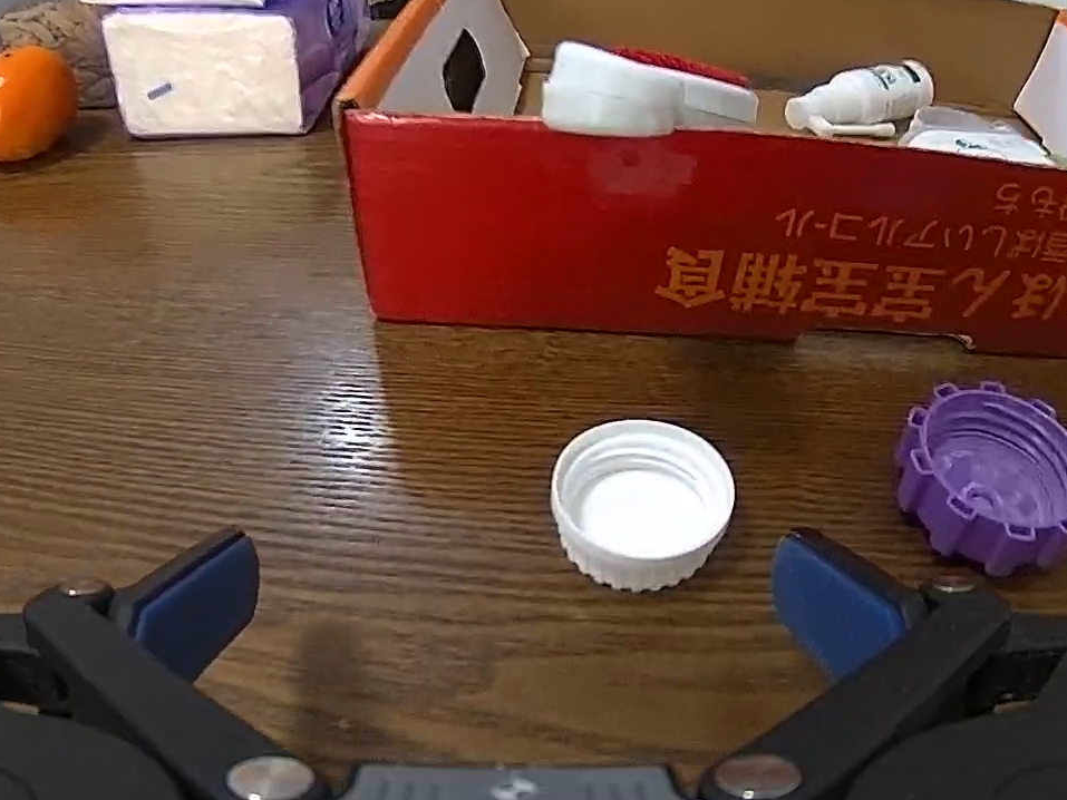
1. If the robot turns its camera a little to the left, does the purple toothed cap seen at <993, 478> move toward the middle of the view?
no
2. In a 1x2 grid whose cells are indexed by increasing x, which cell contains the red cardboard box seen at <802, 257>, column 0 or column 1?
column 1
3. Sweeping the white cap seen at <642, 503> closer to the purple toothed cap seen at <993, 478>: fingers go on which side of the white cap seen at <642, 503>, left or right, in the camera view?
left
